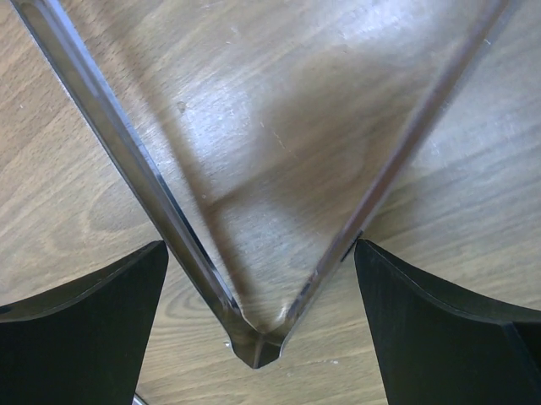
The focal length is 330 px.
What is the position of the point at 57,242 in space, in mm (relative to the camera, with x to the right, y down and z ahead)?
(-131, 23, 199)

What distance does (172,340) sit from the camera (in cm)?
20.9

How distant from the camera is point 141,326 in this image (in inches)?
4.70

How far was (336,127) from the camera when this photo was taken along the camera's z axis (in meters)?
0.141

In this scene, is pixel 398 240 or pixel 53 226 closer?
pixel 398 240

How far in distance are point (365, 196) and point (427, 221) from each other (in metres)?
0.030

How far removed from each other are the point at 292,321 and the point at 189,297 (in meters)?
0.061

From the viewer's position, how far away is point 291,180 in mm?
154

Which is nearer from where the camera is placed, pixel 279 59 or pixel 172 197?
pixel 279 59

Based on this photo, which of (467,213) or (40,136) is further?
(40,136)

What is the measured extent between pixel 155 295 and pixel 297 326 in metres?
0.085

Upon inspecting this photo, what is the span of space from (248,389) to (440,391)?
0.166m

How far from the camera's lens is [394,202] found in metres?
0.148

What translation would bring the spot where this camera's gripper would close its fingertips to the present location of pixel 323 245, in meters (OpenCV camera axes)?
(0.031, 0.001, 0.014)

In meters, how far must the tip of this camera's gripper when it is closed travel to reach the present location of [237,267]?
0.035

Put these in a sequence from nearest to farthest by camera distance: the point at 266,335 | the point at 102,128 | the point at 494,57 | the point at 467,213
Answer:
the point at 494,57, the point at 467,213, the point at 102,128, the point at 266,335

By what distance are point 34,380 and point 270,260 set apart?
115mm

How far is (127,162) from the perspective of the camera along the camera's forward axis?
0.167m

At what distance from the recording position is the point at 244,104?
0.477 feet

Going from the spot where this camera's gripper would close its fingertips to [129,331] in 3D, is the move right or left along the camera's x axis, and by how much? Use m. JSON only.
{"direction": "left", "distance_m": 0.042}

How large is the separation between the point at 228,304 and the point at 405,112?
0.131 metres

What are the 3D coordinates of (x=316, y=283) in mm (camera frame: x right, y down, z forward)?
(23, 41, 172)

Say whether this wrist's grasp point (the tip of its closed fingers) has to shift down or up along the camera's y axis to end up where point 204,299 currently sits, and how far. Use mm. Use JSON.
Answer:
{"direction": "down", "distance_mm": 32}

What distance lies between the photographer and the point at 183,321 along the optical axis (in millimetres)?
201

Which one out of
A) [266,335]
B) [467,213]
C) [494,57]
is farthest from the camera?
[266,335]

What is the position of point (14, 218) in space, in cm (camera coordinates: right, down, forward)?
(-15.6, 0.8, 19.9)

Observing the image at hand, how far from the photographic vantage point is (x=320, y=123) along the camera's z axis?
14.2cm
